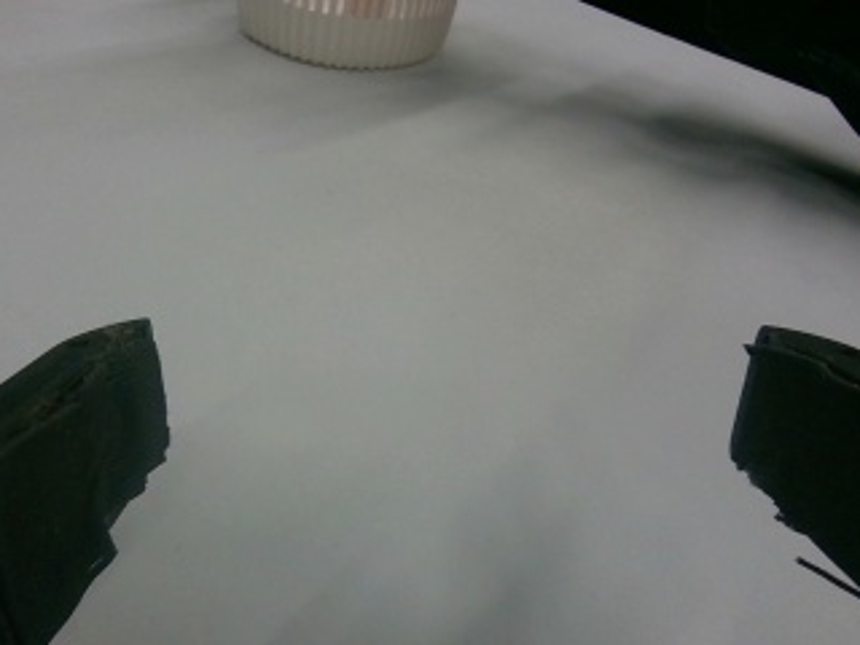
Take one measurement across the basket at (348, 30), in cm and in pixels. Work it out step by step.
Real span: about 13.2 cm
Opposite edges: (243, 34), (447, 34)
Apparent span = 447 - 243 = 204 px
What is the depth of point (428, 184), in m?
0.276
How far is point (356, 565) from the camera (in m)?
0.142
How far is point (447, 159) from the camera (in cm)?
29.7
